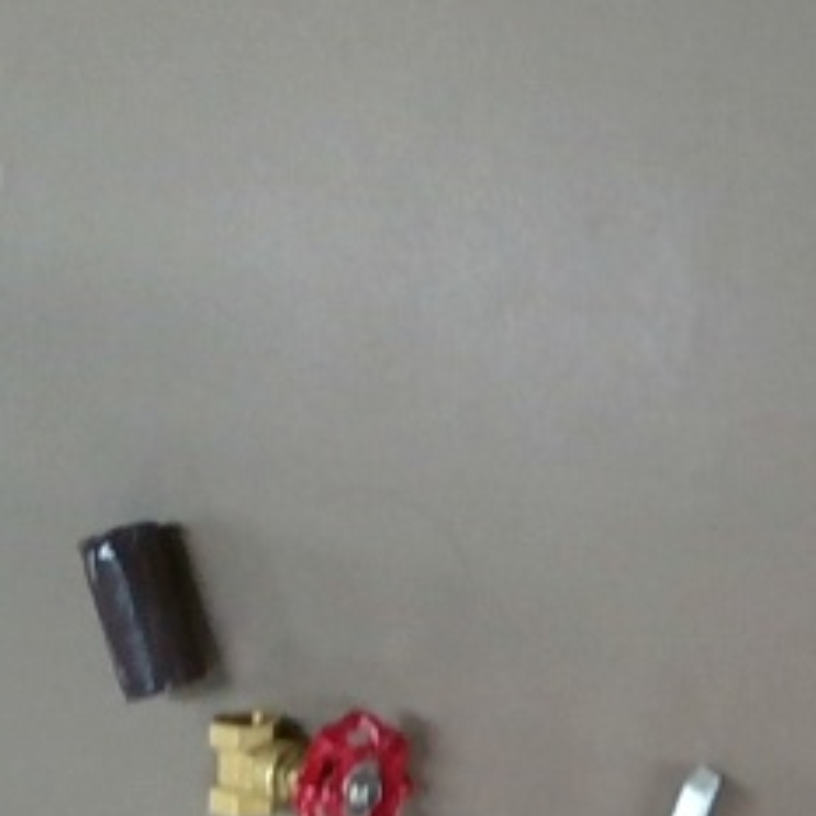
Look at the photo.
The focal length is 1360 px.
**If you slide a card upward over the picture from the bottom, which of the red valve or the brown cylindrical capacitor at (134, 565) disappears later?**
The brown cylindrical capacitor

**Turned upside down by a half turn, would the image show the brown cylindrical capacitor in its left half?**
No

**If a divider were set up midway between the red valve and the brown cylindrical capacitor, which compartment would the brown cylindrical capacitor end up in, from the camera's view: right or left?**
Left

